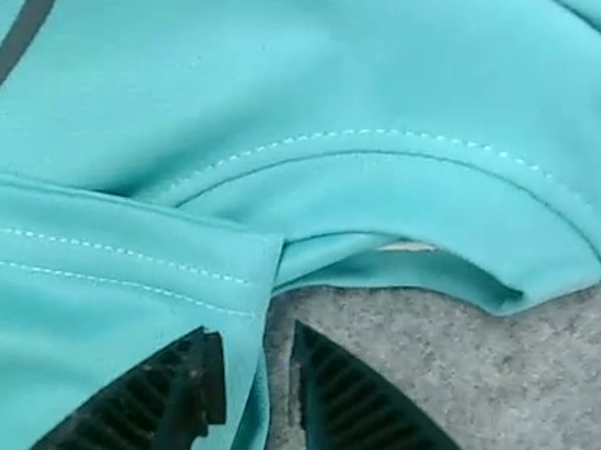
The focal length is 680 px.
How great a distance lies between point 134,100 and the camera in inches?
5.62

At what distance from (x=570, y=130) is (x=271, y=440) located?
0.337 feet

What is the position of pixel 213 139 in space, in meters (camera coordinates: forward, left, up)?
(0.144, 0.018, 0.018)

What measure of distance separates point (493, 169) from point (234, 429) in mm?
79

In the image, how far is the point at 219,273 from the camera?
146mm

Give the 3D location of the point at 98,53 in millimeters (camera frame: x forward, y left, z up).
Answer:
(143, 42, 36)

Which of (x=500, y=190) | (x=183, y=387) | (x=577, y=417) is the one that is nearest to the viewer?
(x=183, y=387)

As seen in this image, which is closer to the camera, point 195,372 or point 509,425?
point 195,372

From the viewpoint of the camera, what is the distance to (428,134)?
0.143m

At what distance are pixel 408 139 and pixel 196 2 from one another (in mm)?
51

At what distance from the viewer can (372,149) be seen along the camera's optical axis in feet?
0.470

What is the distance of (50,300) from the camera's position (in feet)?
0.493

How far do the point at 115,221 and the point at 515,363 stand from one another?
0.103m

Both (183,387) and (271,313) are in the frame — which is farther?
(271,313)

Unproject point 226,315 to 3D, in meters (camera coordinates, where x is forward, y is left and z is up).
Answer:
(0.147, 0.016, -0.020)

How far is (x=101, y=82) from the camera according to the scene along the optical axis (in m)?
0.143

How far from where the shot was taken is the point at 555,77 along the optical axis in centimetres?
13.7

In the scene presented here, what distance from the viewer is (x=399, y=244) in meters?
0.146

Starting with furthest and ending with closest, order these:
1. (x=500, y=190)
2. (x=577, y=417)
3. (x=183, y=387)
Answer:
(x=577, y=417) > (x=500, y=190) > (x=183, y=387)

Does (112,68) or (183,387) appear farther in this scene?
(112,68)

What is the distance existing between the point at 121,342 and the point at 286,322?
0.041m

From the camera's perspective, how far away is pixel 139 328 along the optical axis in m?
0.150

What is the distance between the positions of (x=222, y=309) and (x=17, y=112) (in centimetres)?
6.1
